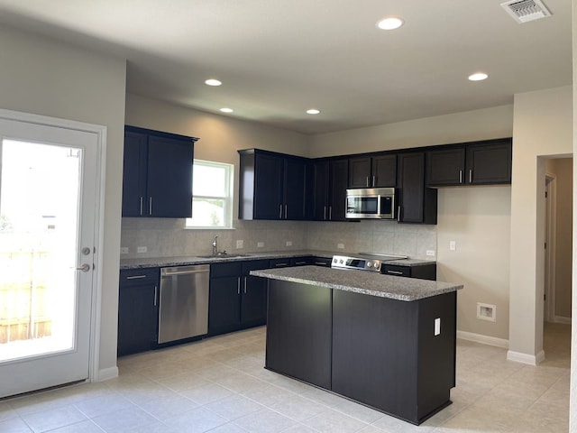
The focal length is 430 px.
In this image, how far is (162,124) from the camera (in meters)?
5.34

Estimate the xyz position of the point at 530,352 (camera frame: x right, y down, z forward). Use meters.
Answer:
(2.53, 1.42, 4.49)

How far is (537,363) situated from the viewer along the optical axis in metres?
4.48

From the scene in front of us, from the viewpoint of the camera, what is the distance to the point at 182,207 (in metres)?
5.09

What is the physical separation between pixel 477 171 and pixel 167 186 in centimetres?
360

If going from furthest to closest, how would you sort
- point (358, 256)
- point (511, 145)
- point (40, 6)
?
point (358, 256) → point (511, 145) → point (40, 6)

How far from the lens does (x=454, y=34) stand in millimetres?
3230

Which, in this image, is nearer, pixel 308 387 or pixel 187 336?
pixel 308 387

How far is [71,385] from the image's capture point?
141 inches

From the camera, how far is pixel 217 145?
592 centimetres

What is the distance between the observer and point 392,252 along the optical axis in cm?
611

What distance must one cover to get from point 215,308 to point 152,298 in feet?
2.75

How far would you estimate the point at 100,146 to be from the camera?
12.2 feet

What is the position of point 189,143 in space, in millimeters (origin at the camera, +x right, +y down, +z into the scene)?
(-1184, -870, 5156)

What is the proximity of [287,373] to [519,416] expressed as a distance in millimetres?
1848

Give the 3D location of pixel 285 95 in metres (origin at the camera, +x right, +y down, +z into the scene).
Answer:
(-0.04, -1.38, 4.90)

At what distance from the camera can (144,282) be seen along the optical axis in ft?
14.7

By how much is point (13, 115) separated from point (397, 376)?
3.45m

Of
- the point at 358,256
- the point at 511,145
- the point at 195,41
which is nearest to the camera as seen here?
the point at 195,41

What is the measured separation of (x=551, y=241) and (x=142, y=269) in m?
5.93

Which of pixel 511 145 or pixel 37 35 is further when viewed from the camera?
pixel 511 145

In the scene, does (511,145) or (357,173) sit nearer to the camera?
(511,145)

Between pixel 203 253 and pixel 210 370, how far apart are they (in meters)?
1.96
